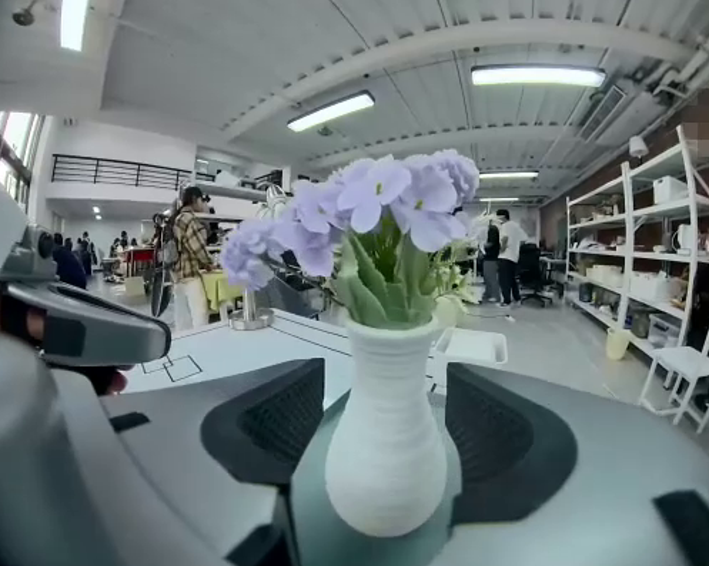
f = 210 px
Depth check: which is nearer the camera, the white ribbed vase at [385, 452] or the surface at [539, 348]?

the white ribbed vase at [385, 452]

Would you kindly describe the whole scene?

A gripper's jaws are positioned around a white vase holding light purple flowers, above a white tabletop. Behind it is a large, bright indoor workspace with several people, white shelves on the right and long ceiling lights. A raised level with a dark railing is visible on the left.

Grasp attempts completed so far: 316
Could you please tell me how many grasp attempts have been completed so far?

So far, 316 grasp attempts have been completed.

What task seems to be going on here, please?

Gripping a vase of flowers

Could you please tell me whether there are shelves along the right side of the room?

Yes, there are white shelves along the right side of the room.

